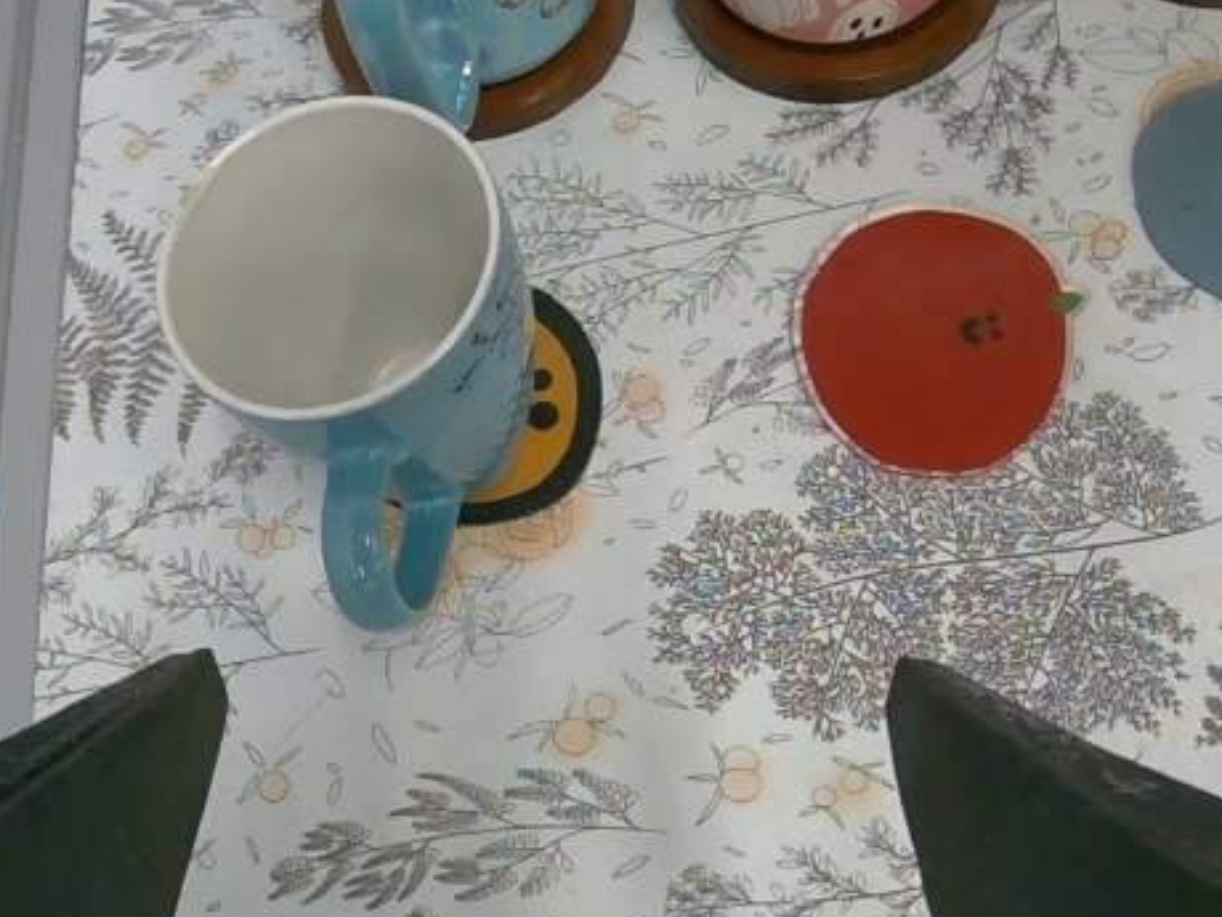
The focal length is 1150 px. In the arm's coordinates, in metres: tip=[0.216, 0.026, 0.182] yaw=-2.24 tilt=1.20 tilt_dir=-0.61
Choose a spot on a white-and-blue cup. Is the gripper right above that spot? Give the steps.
White-and-blue cup: at (346, 288)
Spot straight below the gripper: (662, 811)
Error right in the picture: about -0.077 m
Error up in the picture: about 0.136 m
Picture right, in the arm's axes = (cos(yaw), sin(yaw)) = (cos(-2.24), sin(-2.24)) = (-0.620, -0.784)
Picture up, in the arm's axes = (-sin(yaw), cos(yaw)) = (0.784, -0.620)
Move = error right * picture right + error up * picture up = -0.077 * (-0.620, -0.784) + 0.136 * (0.784, -0.620) = (0.154, -0.024) m
New position = tip + move = (0.216, 0.026) + (0.154, -0.024) = (0.370, 0.002) m
Length of the move = sqrt(0.154^2 + (-0.024)^2) = 0.156 m
Lined up (within 0.02 m)? 0.156 >= 0.02, so no
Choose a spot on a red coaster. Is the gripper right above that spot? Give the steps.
Red coaster: at (931, 328)
Spot straight below the gripper: (662, 811)
Error right in the picture: about 0.085 m
Error up in the picture: about 0.139 m
Picture right, in the arm's axes = (cos(yaw), sin(yaw)) = (cos(-2.24), sin(-2.24)) = (-0.620, -0.784)
Picture up, in the arm's axes = (-sin(yaw), cos(yaw)) = (0.784, -0.620)
Move = error right * picture right + error up * picture up = 0.085 * (-0.620, -0.784) + 0.139 * (0.784, -0.620) = (0.056, -0.153) m
New position = tip + move = (0.216, 0.026) + (0.056, -0.153) = (0.272, -0.127) m
Length of the move = sqrt(0.056^2 + (-0.153)^2) = 0.163 m
Lined up (within 0.02 m)? 0.163 >= 0.02, so no
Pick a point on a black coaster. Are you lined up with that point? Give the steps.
Black coaster: at (532, 487)
Spot straight below the gripper: (662, 811)
Error right in the picture: about -0.036 m
Error up in the picture: about 0.095 m
Picture right, in the arm's axes = (cos(yaw), sin(yaw)) = (cos(-2.24), sin(-2.24)) = (-0.620, -0.784)
Picture up, in the arm's axes = (-sin(yaw), cos(yaw)) = (0.784, -0.620)
Move = error right * picture right + error up * picture up = -0.036 * (-0.620, -0.784) + 0.095 * (0.784, -0.620) = (0.097, -0.031) m
New position = tip + move = (0.216, 0.026) + (0.097, -0.031) = (0.313, -0.005) m
Length of the move = sqrt(0.097^2 + (-0.031)^2) = 0.102 m
Lined up (within 0.02 m)? 0.102 >= 0.02, so no
